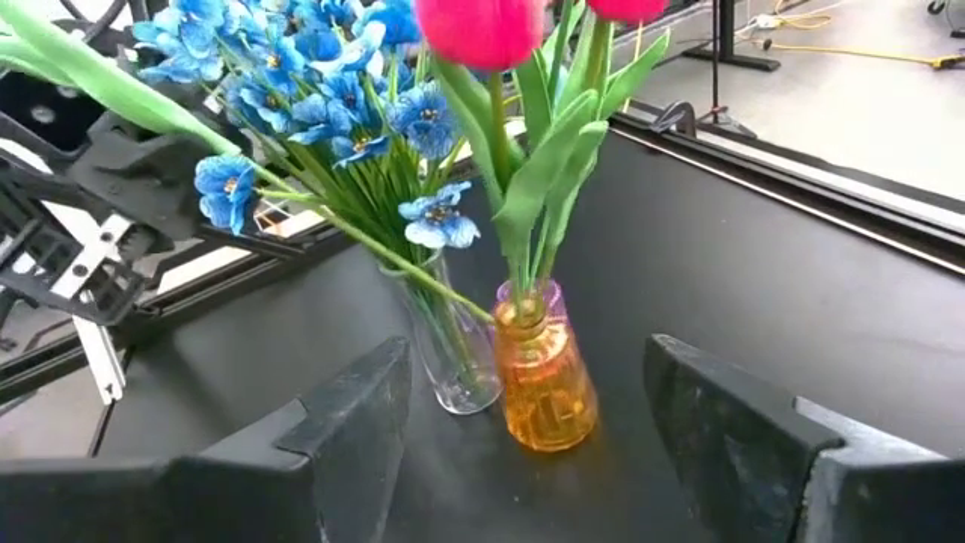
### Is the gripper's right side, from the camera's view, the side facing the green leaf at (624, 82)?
yes

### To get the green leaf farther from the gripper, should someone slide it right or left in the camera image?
right

